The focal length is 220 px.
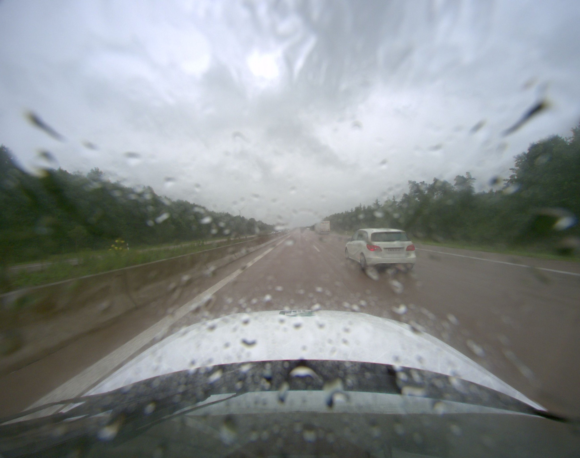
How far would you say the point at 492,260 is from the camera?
9818 millimetres

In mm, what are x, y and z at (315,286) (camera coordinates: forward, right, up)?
(5759, 578, -1546)

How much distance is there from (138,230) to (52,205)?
1898 cm

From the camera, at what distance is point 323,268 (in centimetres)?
839

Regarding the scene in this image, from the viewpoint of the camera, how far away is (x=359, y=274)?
23.7 ft

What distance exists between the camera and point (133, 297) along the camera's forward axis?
14.2 feet

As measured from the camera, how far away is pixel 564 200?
19.4m

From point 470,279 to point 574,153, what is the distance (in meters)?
27.7

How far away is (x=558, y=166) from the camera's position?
68.4 ft

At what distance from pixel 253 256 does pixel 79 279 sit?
943 cm

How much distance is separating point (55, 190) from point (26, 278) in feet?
182

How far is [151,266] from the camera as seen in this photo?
504 cm

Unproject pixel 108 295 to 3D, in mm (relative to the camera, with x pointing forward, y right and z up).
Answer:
(3906, -3338, -1204)

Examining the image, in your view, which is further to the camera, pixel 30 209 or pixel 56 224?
pixel 56 224

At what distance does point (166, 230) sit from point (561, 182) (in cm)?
6452

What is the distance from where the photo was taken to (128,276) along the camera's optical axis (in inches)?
171

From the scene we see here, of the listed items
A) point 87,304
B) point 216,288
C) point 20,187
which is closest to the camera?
point 87,304

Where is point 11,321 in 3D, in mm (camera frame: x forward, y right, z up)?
(2557, -3328, -1086)

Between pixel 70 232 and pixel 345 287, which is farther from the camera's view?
pixel 70 232

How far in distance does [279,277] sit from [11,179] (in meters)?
53.8

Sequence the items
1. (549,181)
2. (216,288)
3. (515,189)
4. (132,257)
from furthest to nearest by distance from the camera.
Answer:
(515,189), (549,181), (216,288), (132,257)

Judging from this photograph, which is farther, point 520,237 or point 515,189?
point 515,189

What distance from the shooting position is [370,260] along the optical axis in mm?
7019
